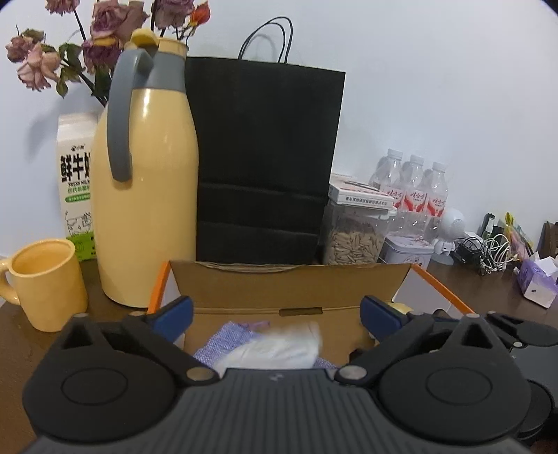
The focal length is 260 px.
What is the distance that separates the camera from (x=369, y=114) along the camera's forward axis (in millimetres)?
469

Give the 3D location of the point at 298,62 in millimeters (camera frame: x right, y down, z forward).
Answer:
(40, -325, 419)

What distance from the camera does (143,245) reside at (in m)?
0.25

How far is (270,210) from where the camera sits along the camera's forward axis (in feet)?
1.32

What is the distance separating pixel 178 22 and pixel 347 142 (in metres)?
0.38

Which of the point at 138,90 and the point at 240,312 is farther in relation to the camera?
the point at 240,312

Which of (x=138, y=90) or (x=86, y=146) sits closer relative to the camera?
(x=138, y=90)

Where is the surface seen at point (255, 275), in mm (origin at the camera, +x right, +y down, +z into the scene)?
(-24, 47, 288)

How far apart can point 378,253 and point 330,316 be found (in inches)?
6.77

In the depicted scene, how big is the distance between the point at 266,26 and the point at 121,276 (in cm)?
48.5

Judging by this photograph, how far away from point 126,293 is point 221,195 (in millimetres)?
202

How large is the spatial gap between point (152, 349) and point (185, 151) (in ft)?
0.77

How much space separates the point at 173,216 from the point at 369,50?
1.610 feet

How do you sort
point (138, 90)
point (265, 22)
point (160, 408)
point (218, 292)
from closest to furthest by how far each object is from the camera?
point (160, 408)
point (138, 90)
point (218, 292)
point (265, 22)

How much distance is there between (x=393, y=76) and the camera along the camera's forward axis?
0.44 meters

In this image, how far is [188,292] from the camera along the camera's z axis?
0.28 meters

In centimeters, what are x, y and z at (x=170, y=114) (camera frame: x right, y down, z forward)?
(-11.1, -12.4, 23.5)

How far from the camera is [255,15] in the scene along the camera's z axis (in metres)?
0.37

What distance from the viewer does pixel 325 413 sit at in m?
0.05

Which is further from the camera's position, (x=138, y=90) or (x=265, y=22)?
(x=265, y=22)

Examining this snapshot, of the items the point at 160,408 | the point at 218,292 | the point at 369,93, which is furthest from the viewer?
the point at 369,93

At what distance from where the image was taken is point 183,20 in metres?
0.24

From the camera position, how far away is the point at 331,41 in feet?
1.32
